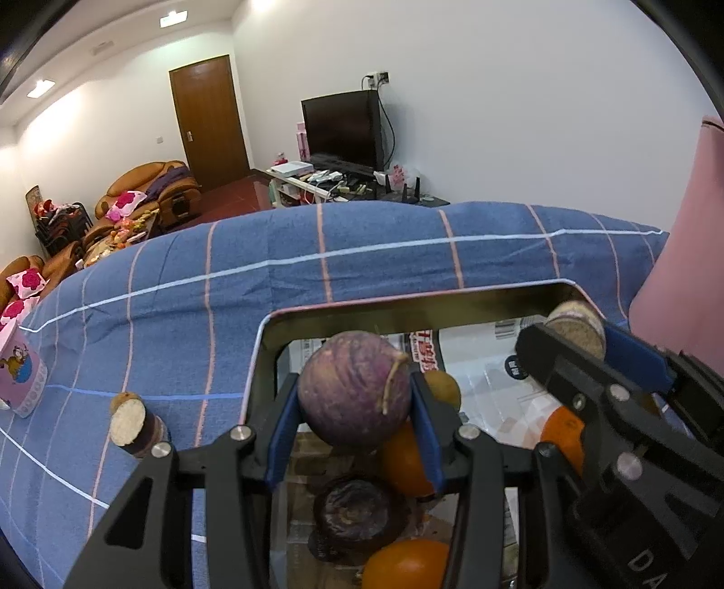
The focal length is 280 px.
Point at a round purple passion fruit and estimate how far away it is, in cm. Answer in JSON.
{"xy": [349, 381], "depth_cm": 9.0}
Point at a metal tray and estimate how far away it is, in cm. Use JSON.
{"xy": [407, 308], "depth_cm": 15.2}
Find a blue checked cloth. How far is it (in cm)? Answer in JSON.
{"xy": [181, 295], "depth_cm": 18.4}
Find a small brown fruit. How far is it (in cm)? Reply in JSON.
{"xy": [446, 390], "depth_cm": 12.5}
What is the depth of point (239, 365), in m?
0.172
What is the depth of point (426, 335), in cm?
16.8
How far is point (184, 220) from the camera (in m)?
2.552
